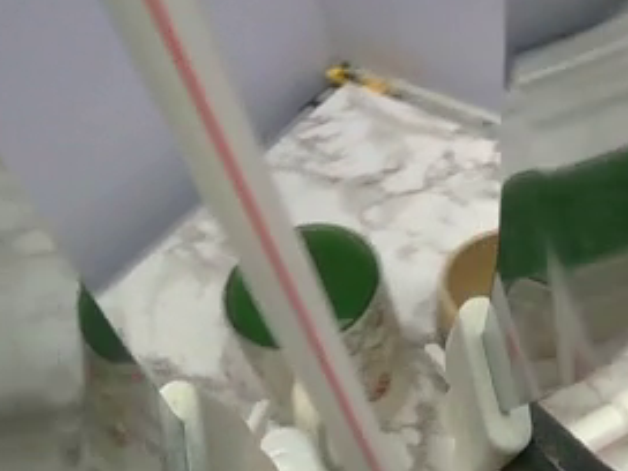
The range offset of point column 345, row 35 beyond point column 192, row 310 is 0.16 meters.
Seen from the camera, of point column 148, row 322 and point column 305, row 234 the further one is point column 148, row 322.
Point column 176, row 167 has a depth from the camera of 0.83 meters.
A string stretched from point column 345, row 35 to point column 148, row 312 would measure 0.34 meters.
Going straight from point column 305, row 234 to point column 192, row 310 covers 0.17 meters.
